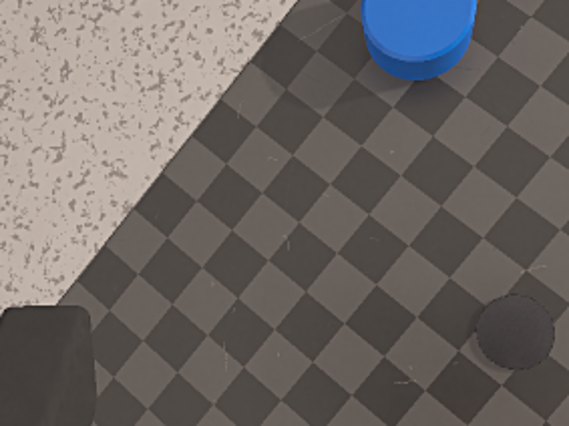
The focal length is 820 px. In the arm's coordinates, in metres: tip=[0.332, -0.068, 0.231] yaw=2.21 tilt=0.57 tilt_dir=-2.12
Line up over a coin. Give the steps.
Coin: at (515, 332)
Going straight down, the gripper lands at: (391, 334)
Error right in the image ≈ 0.039 m
Error up in the image ≈ 0.000 m
Image right, in the arm's axes = (cos(yaw), sin(yaw)) = (cos(2.21), sin(2.21)) = (-0.597, 0.803)
Image up, in the arm's axes = (-sin(yaw), cos(yaw)) = (-0.803, -0.597)
Move = error right × image right + error up × image up = 0.039 × (-0.597, 0.803) + 0.000 × (-0.803, -0.597) = (-0.023, 0.031) m
Goal = tip + move = (0.332, -0.068) + (-0.023, 0.031) = (0.309, -0.037) m
Length of the move = √((-0.023)² + 0.031²) = 0.039 m
Lined up to begin with (within 0.02 m)? 0.039 ≥ 0.02, so no
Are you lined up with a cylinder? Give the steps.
Cylinder: at (419, 17)
Going straight down, the gripper lands at: (391, 334)
Error right in the image ≈ 0.013 m
Error up in the image ≈ 0.099 m
Image right, in the arm's axes = (cos(yaw), sin(yaw)) = (cos(2.21), sin(2.21)) = (-0.597, 0.803)
Image up, in the arm's axes = (-sin(yaw), cos(yaw)) = (-0.803, -0.597)
Move = error right × image right + error up × image up = 0.013 × (-0.597, 0.803) + 0.099 × (-0.803, -0.597) = (-0.087, -0.049) m
Goal = tip + move = (0.332, -0.068) + (-0.087, -0.049) = (0.245, -0.117) m
Length of the move = √((-0.087)² + (-0.049)²) = 0.100 m
Lined up (within 0.02 m)? 0.100 ≥ 0.02, so no
